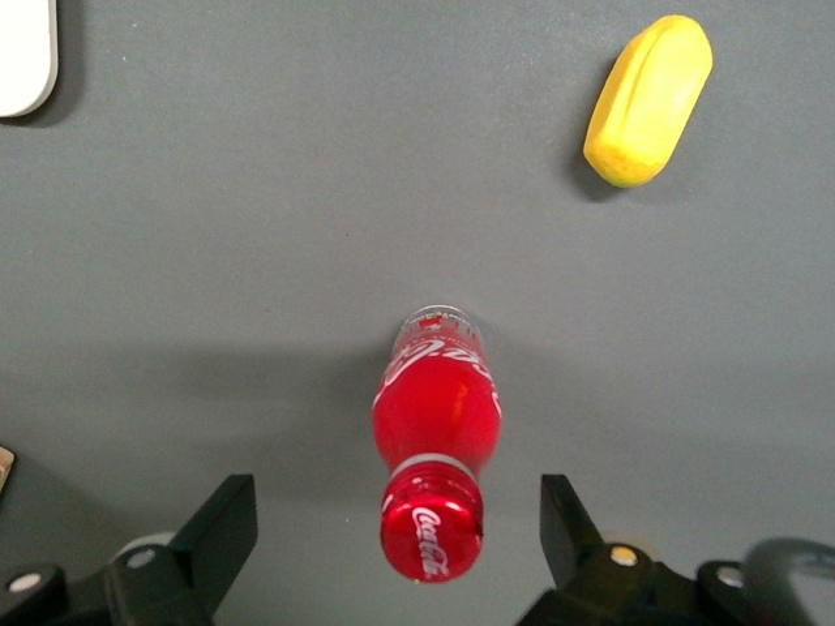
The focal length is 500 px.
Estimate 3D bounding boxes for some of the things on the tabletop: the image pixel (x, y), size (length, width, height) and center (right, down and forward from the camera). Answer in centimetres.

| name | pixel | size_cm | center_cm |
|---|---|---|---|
| red coca-cola bottle | [437, 411] | [4.0, 3.8, 18.8] | [0.8, 2.6, 21.2] |
| yellow plastic fruit | [654, 86] | [7.8, 3.8, 4.5] | [11.2, -10.5, 25.5] |

